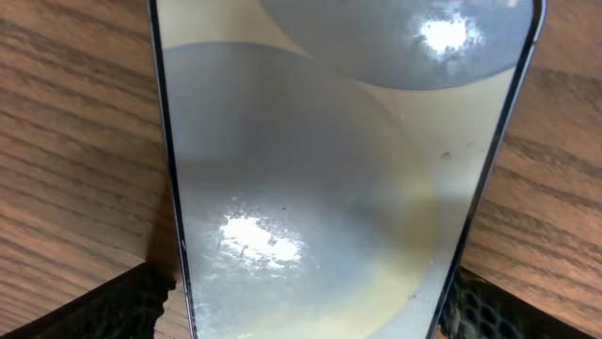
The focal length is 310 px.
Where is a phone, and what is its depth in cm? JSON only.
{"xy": [337, 100], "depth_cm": 7.3}
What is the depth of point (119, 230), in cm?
9.0
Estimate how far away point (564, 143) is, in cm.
7.8
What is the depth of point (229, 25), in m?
0.07
